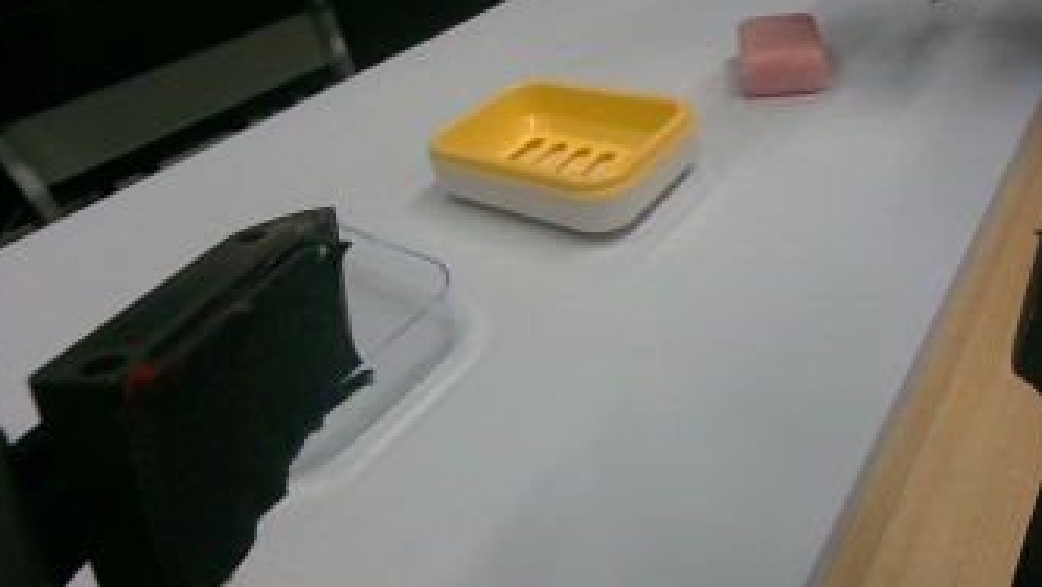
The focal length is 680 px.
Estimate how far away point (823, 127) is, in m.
0.391
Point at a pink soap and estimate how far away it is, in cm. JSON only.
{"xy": [783, 54], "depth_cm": 41.8}
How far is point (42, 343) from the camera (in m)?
0.333
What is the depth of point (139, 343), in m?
0.061
